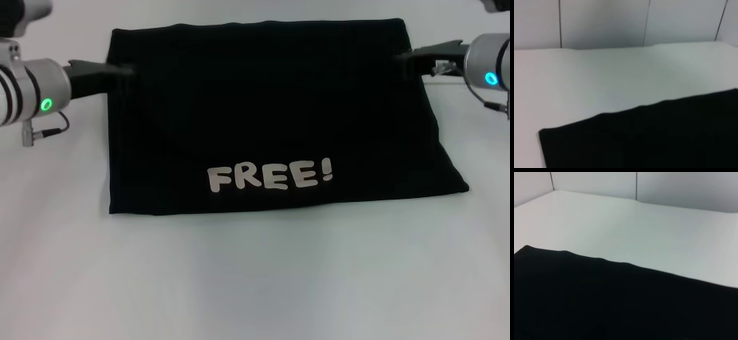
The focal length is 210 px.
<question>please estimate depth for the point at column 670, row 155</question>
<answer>About 14.1 inches.</answer>
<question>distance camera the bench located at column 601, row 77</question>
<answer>About 23.2 inches.</answer>
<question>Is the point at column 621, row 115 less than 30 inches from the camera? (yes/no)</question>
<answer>Yes.</answer>
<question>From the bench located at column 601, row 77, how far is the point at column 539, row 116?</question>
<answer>About 8.5 inches.</answer>
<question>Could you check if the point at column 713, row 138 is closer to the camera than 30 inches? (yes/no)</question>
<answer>Yes.</answer>
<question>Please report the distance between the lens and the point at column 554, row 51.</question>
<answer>About 28.5 inches.</answer>
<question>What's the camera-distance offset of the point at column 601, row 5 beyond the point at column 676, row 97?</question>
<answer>About 8.0 inches.</answer>
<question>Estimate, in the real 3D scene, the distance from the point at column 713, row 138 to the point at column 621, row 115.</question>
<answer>About 7.2 inches.</answer>
